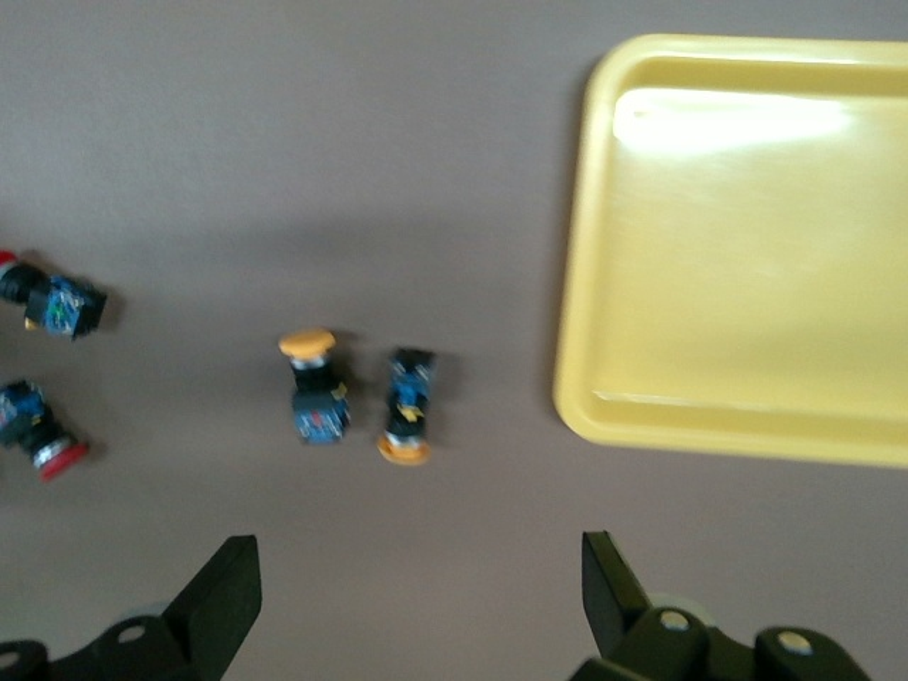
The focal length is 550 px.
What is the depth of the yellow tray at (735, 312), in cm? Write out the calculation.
Real size: about 26.7 cm
Opposite edges: (730, 453), (744, 39)
Size in the image = sqrt((744 - 730)^2 + (453 - 39)^2) = 414 px
Depth = focal length * real size / size in the image = 550 * 26.7 / 414 = 35.5 cm
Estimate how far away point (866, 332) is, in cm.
38.4
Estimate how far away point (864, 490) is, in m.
0.417
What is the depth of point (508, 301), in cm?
39.8
